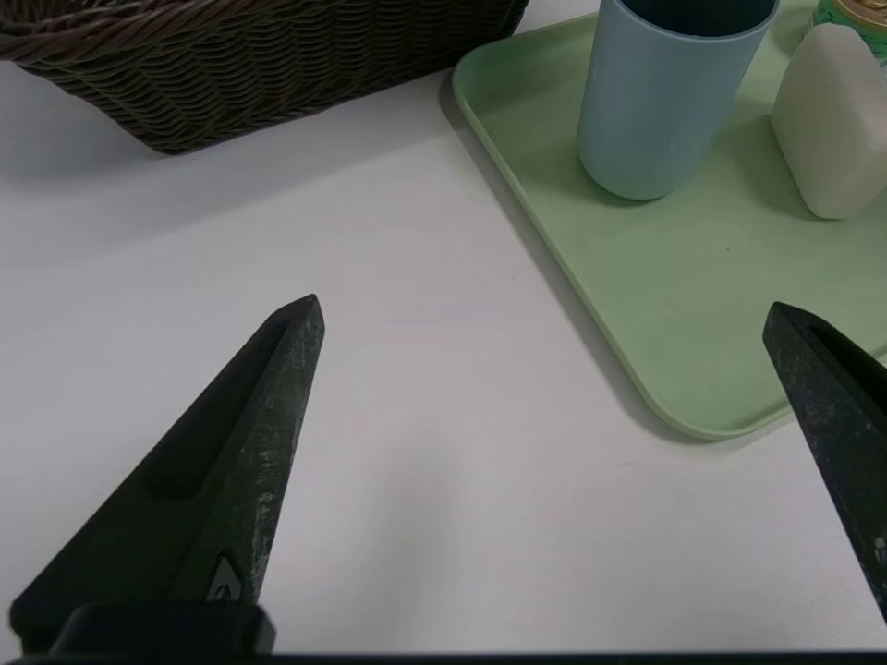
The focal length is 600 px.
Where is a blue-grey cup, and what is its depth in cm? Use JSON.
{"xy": [674, 44], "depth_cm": 22.8}
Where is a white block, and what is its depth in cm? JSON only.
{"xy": [839, 116], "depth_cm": 28.4}
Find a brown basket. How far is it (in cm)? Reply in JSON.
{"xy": [202, 70], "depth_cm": 27.5}
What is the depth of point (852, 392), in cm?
9.3
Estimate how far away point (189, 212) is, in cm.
30.9
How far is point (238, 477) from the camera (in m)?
0.080
